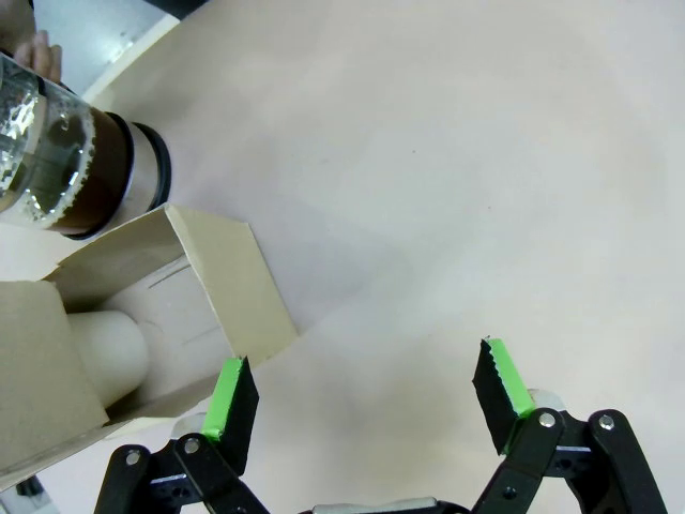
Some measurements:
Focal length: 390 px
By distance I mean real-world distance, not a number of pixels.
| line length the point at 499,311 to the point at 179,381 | 8.8 inches |
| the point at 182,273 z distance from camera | 10.1 inches |
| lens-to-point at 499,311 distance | 9.0 inches |
